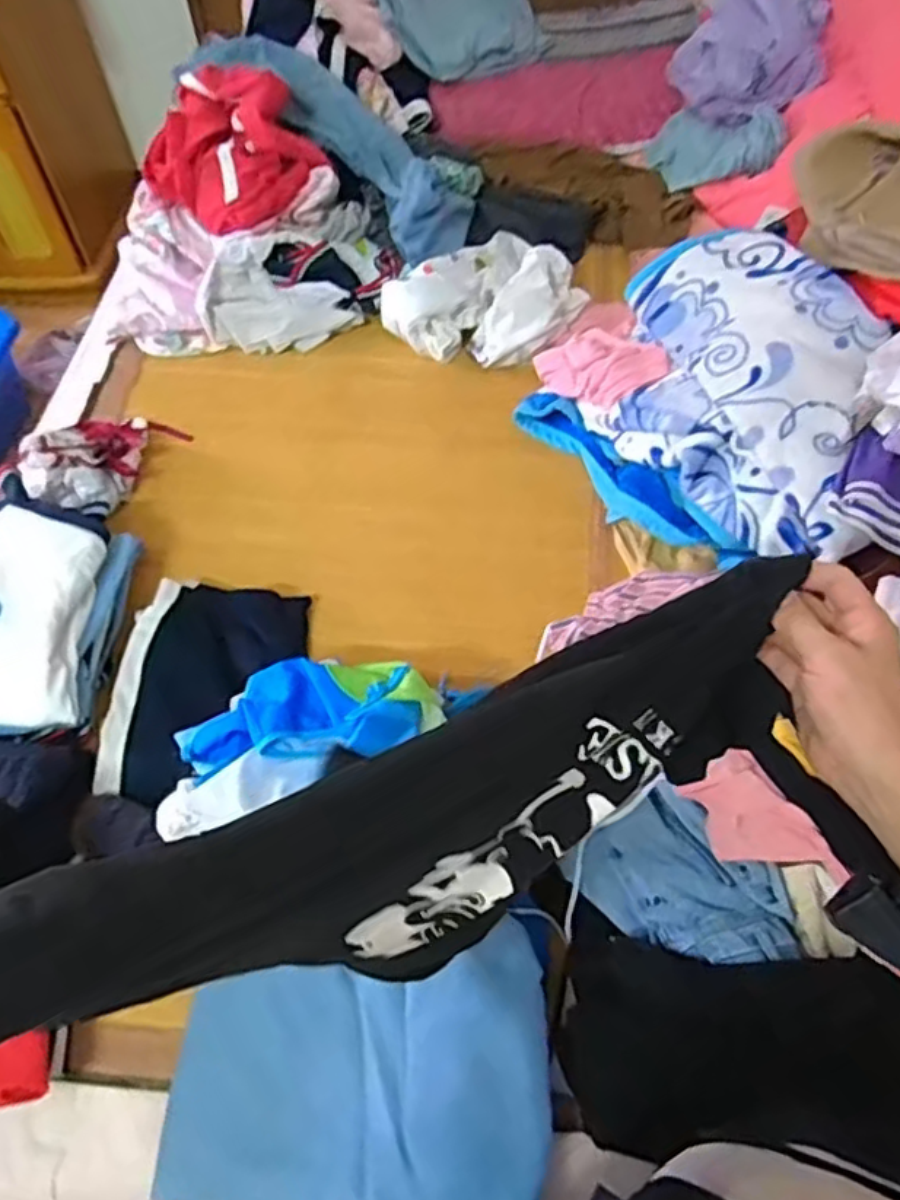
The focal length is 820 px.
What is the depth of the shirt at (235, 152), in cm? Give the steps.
Endpoints: (168, 111), (302, 200)
Physical span ≈ 24.3 cm
Apparent span = √((302 − 168)² + (200 − 111)²) = 161 px
Distance from the camera = focal length × physical span / apparent span = 820 × 24.3 / 161 = 123.8 cm
